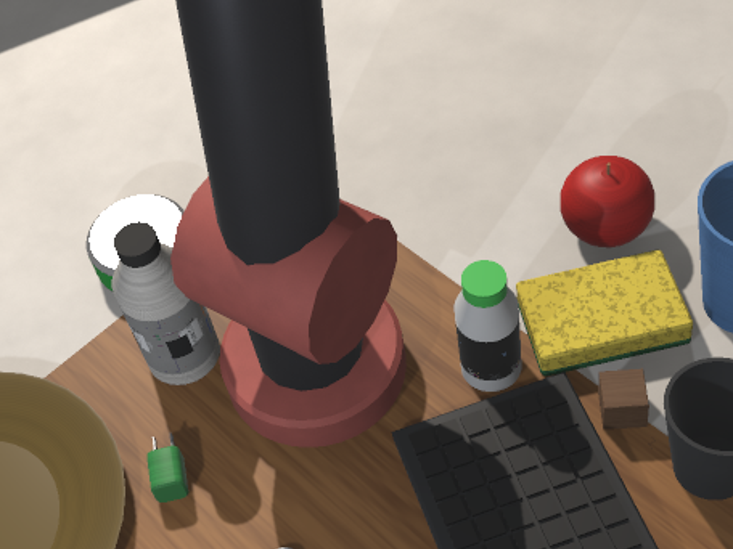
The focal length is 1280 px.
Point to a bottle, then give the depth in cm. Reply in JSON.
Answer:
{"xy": [161, 309], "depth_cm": 88.8}

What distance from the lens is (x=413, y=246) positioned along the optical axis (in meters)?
1.017

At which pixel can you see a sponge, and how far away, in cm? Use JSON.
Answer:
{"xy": [603, 312], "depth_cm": 92.8}

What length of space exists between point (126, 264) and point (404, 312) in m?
0.225

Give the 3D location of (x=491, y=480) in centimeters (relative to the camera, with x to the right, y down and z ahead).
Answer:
(8.3, 13.8, 86.8)

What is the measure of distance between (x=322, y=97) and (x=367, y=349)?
0.812ft

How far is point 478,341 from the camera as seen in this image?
0.879 meters

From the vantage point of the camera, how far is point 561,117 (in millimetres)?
1079

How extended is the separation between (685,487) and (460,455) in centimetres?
14.9

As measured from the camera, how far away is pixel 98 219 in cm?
102.8

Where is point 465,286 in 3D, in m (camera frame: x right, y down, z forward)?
(0.065, 0.008, 0.854)

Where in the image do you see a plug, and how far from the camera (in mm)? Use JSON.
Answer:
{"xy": [167, 472], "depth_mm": 892}

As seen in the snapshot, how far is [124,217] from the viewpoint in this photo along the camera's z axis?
102.6 cm

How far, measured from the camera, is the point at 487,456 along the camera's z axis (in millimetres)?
882

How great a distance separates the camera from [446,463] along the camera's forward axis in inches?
34.78

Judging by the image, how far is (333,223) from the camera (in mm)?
797
